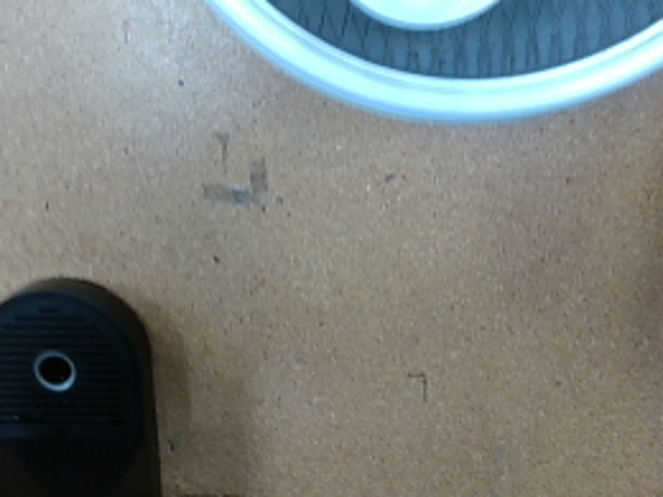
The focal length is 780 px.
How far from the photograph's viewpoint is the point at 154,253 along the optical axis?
0.55m

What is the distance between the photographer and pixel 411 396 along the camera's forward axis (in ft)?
1.87

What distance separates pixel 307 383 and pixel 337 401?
27mm

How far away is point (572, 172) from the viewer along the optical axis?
521mm

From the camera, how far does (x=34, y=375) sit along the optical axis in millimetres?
545

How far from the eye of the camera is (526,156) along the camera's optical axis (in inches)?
20.48

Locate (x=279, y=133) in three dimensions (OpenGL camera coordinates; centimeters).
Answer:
(-3.5, 7.7, -52.3)

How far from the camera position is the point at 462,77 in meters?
0.33

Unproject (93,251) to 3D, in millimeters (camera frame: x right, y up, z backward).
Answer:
(-167, -2, -550)

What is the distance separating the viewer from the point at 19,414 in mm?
553

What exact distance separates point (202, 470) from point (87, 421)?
0.10 meters

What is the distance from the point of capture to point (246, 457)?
1.933ft

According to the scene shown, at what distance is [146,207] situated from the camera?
540 millimetres

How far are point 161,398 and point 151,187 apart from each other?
0.16 m

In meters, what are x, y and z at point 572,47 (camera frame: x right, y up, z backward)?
(0.101, 0.084, -0.329)

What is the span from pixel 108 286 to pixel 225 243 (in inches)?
3.57

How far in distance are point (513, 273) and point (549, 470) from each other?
15.8 centimetres

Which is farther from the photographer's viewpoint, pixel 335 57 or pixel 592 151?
pixel 592 151

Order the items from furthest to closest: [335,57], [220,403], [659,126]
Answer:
[220,403] → [659,126] → [335,57]

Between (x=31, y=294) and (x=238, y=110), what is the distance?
185 millimetres

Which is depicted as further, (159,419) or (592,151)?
(159,419)

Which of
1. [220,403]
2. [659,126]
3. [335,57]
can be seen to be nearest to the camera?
[335,57]
